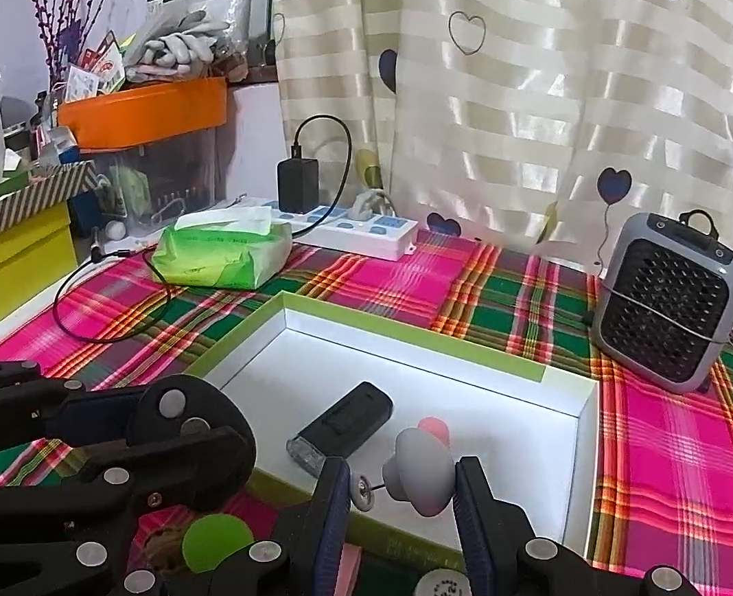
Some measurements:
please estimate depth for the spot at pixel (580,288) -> 17.5 in.
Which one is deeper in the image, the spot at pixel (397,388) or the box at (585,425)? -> The spot at pixel (397,388).
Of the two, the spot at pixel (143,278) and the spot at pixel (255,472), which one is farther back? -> The spot at pixel (143,278).
